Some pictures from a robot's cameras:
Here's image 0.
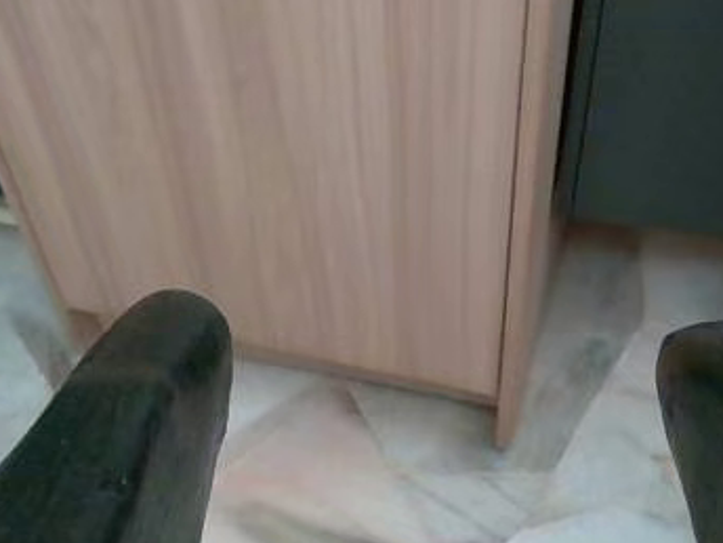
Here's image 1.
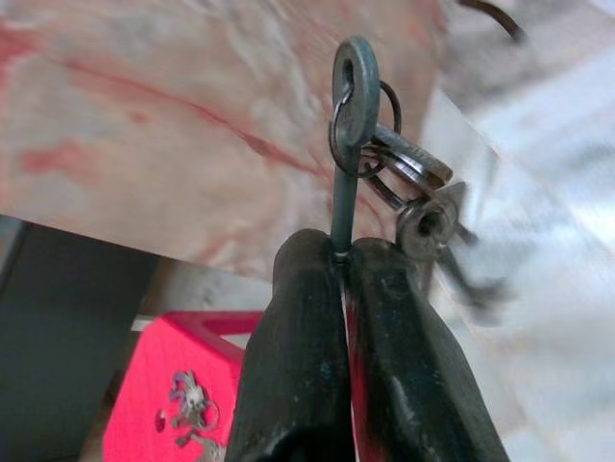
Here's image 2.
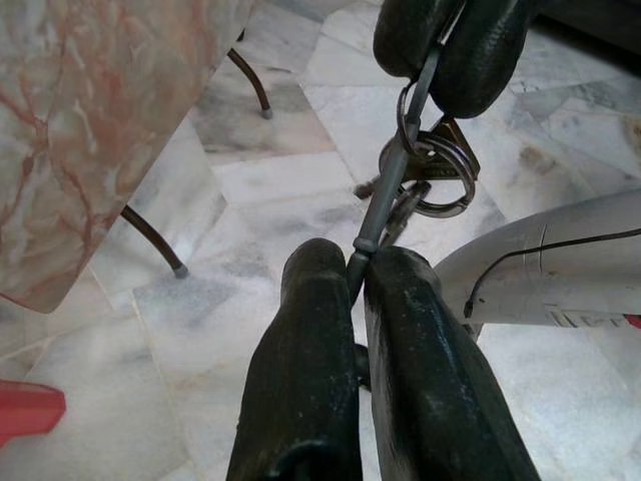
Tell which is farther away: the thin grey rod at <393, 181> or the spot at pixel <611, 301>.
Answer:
The spot at pixel <611, 301>
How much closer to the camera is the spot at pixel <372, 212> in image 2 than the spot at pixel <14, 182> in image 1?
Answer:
0.163 m
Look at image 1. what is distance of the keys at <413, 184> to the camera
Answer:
Approx. 0.089 m
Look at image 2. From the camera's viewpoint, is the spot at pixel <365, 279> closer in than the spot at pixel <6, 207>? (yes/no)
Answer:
Yes
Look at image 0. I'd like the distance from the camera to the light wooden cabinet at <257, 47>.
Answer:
Approx. 0.725 m
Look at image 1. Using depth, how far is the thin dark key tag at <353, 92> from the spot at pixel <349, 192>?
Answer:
Approx. 0.022 m
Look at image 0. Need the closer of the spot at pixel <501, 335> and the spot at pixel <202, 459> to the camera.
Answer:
The spot at pixel <202, 459>
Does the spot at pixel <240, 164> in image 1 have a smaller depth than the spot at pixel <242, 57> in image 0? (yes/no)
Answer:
Yes
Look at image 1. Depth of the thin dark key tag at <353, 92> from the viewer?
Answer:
Approx. 0.081 m
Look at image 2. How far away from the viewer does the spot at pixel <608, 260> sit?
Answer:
Approx. 0.285 m
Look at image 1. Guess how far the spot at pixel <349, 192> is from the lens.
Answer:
Approx. 0.090 m
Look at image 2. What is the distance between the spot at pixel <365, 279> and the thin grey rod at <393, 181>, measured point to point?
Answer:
Approx. 0.026 m
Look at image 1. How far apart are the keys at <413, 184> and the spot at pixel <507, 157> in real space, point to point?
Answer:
Approx. 0.851 m
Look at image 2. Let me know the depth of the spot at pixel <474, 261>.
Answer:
Approx. 0.396 m
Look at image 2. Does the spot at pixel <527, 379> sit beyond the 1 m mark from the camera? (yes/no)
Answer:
No
